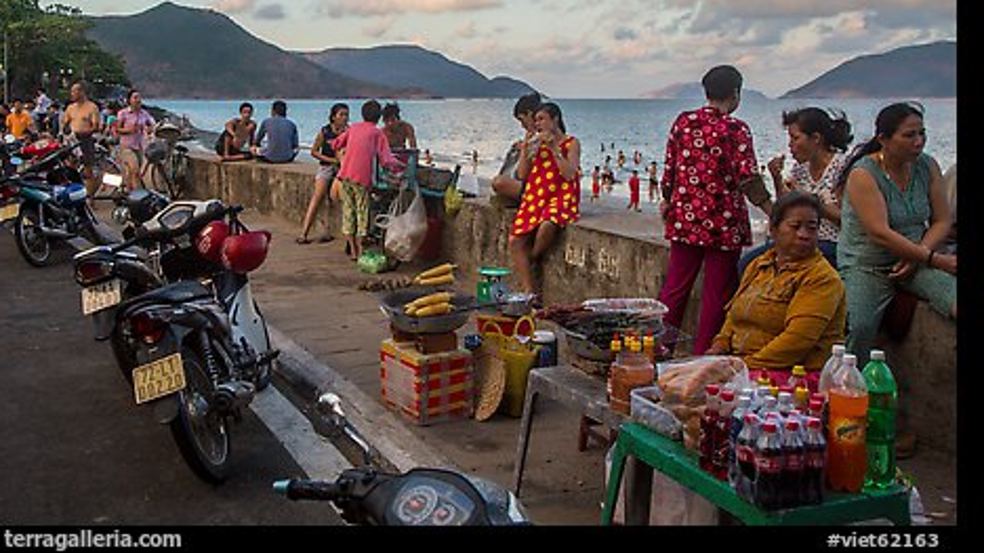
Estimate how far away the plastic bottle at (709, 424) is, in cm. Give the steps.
Edges: (712, 384), (704, 470)
True size ≈ 27.4 cm
Apparent size = √((712 - 704)² + (470 - 384)²) = 86 px
Focal length ≈ 960 px
Depth = focal length × true size / apparent size = 960 × 27.4 / 86 = 305.9 cm
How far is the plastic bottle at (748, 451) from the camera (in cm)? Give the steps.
Edges: (751, 412), (744, 498)
True size ≈ 25.5 cm
Apparent size = √((751 - 744)² + (498 - 412)²) = 86 px
Depth = focal length × true size / apparent size = 960 × 25.5 / 86 = 284.7 cm
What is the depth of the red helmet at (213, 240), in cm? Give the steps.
Edges: (220, 220), (206, 258)
True size ≈ 22.5 cm
Apparent size = √((220 - 206)² + (258 - 220)²) = 40 px
Depth = focal length × true size / apparent size = 960 × 22.5 / 40 = 540.0 cm
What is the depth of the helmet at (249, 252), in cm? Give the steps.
Edges: (222, 252), (268, 252)
True size ≈ 25.6 cm
Apparent size = 268 - 222 = 46 px
Depth = focal length × true size / apparent size = 960 × 25.6 / 46 = 534.3 cm
